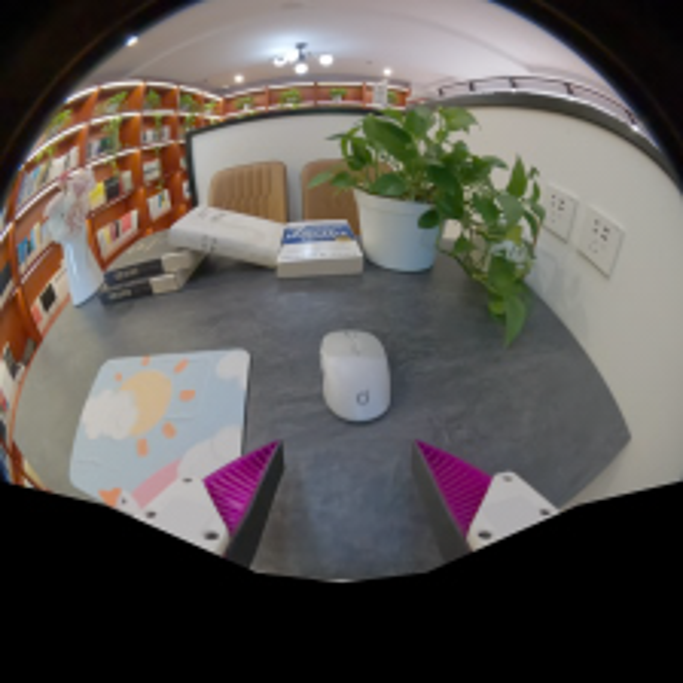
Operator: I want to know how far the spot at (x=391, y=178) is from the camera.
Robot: Around 28.1 centimetres
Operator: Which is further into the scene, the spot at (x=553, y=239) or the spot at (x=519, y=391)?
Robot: The spot at (x=553, y=239)
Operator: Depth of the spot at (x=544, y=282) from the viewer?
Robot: Around 39.9 centimetres
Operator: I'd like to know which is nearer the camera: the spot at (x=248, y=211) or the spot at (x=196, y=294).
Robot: The spot at (x=196, y=294)
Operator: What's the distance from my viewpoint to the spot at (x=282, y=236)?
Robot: Around 48.5 centimetres
